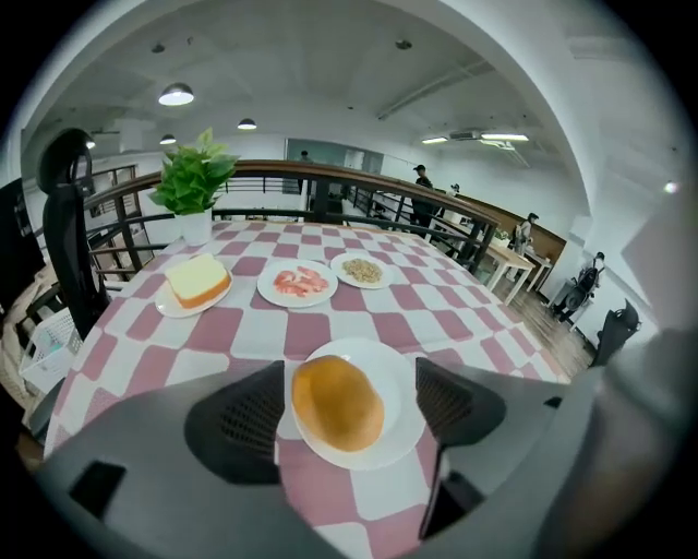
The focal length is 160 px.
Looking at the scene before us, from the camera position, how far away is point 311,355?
19.5 cm

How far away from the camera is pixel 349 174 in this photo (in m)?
0.677

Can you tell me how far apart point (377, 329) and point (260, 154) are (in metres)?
6.536

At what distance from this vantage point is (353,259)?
42.4cm

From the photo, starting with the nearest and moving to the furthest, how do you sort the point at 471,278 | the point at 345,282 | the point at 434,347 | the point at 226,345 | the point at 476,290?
1. the point at 226,345
2. the point at 434,347
3. the point at 345,282
4. the point at 476,290
5. the point at 471,278

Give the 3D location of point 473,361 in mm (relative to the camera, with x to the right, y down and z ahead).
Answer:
(213, 139, 228)

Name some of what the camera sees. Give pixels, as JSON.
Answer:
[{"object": "bun", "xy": [336, 405]}, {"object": "white plate", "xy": [400, 433]}]

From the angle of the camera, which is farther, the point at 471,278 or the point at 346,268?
the point at 471,278

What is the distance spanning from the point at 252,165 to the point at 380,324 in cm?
79.8

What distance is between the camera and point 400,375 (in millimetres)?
192

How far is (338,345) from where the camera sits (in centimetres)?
21.5

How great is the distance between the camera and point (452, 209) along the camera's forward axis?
34.39 inches

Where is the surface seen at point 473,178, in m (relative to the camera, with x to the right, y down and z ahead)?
(3.942, -3.293, 4.002)

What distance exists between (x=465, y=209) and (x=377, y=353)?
3.627 ft

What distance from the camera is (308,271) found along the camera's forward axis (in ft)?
1.142

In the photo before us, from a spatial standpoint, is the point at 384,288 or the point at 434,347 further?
the point at 384,288

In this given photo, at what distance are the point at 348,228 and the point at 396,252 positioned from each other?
0.239 m

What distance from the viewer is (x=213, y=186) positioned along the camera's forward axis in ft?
0.919
